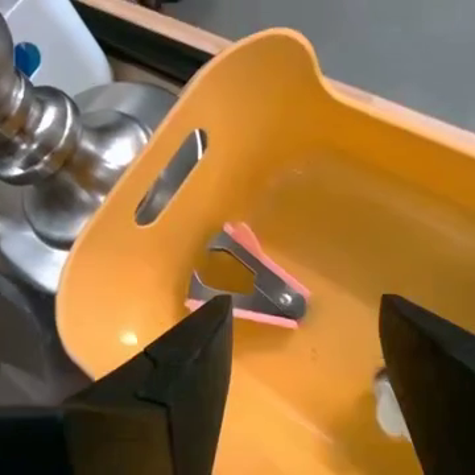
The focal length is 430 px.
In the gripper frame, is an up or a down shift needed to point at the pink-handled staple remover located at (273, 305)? down
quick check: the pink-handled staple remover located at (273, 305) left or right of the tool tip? left
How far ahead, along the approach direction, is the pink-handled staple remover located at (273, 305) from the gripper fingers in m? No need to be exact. 0.08 metres
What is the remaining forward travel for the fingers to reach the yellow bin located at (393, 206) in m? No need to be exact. 0.10 metres
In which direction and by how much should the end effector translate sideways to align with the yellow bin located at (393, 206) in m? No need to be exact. right: 0.05 metres
